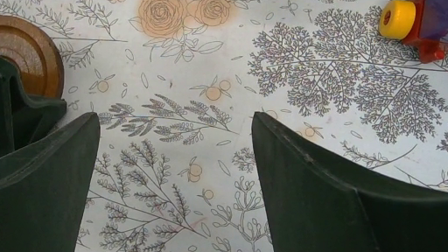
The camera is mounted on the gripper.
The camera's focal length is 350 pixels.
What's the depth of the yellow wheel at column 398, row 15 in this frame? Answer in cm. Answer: Approximately 23.3 centimetres.
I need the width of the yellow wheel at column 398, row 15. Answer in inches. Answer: About 0.9 inches.
